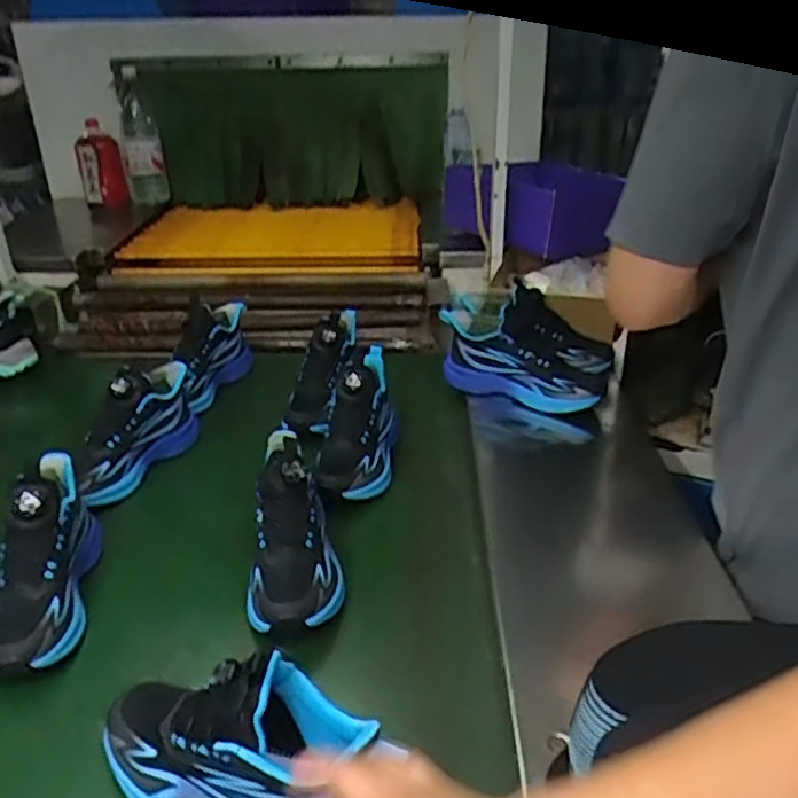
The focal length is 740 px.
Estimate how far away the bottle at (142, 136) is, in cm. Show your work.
Endpoints: (126, 66), (153, 206)
Actual size ≈ 31.4 cm
Size in the image = √((153 − 126)² + (206 − 66)²) = 143 px
Depth = focal length × actual size ÷ size in the image = 740 × 31.4 ÷ 143 = 162.5 cm
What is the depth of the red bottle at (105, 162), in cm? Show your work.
Endpoints: (90, 117), (111, 208)
Actual size ≈ 19.8 cm
Size in the image = √((111 − 90)² + (208 − 117)²) = 93 px
Depth = focal length × actual size ÷ size in the image = 740 × 19.8 ÷ 93 = 157.5 cm
